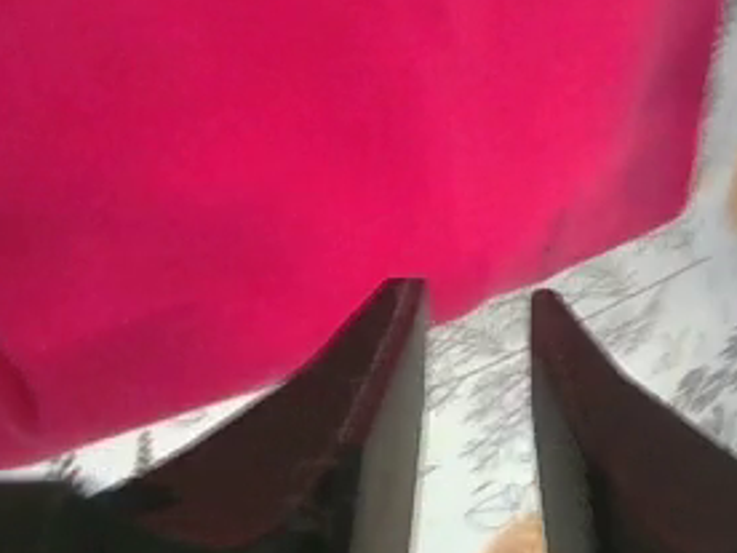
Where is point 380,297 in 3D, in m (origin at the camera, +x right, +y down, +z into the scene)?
(0.002, 0.003, 0.137)

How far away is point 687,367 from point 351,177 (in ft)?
0.729

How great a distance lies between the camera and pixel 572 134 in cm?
28.1

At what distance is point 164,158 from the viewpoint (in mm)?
203

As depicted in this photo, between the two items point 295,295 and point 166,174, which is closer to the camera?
point 166,174

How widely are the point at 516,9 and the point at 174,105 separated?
0.304 ft

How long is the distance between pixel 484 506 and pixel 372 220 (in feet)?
0.469

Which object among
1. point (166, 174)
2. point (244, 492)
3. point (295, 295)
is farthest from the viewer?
point (295, 295)

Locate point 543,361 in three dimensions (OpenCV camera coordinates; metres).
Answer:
(0.019, 0.009, 0.111)

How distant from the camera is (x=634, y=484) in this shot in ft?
0.252

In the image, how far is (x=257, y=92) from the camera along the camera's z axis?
0.690ft

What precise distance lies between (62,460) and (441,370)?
0.113 m

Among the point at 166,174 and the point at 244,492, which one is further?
the point at 166,174

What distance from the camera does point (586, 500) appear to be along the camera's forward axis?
0.074 metres

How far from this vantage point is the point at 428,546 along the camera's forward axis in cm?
33.8

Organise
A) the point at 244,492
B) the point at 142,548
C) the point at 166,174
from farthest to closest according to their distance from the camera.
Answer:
the point at 166,174
the point at 244,492
the point at 142,548

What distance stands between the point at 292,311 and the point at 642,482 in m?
0.163

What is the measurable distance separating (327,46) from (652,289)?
193 millimetres

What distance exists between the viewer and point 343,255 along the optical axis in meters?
0.240

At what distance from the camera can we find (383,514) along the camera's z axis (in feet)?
0.288

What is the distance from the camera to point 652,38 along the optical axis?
287 millimetres

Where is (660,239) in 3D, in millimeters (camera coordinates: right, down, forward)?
(102, -13, 356)

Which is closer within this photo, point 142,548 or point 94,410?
point 142,548
